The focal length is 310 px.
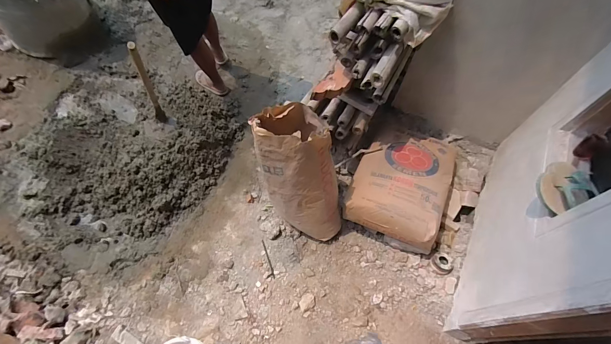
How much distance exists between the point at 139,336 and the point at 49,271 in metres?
0.53

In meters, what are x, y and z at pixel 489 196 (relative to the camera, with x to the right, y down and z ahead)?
(0.806, 0.108, 1.338)

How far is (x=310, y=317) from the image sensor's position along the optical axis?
1.21 meters

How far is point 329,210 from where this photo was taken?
124.4 centimetres

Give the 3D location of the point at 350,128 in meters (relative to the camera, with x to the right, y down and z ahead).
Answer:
(0.207, -0.202, 1.402)

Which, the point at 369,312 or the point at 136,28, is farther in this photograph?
the point at 136,28

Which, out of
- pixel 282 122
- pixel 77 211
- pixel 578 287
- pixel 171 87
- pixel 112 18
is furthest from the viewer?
pixel 112 18

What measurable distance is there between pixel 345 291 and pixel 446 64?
1.17 m

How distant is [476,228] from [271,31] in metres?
1.86

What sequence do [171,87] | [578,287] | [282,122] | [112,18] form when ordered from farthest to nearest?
1. [112,18]
2. [171,87]
3. [282,122]
4. [578,287]

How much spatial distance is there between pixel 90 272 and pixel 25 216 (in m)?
0.47

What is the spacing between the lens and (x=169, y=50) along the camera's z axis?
2.08m

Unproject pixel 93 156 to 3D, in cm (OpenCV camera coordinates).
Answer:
(-117.7, -8.5, 169.1)

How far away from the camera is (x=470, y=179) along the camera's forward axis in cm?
147.8

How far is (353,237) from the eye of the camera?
1.40m

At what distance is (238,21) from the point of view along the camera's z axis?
2269mm

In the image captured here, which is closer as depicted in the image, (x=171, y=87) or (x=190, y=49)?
(x=190, y=49)

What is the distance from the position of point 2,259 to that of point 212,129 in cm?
105.7

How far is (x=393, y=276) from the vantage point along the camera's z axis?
4.194ft

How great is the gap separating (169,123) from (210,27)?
618mm

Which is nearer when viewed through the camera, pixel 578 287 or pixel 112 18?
pixel 578 287

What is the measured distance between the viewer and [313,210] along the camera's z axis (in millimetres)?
1207

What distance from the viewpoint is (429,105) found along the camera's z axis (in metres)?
1.68
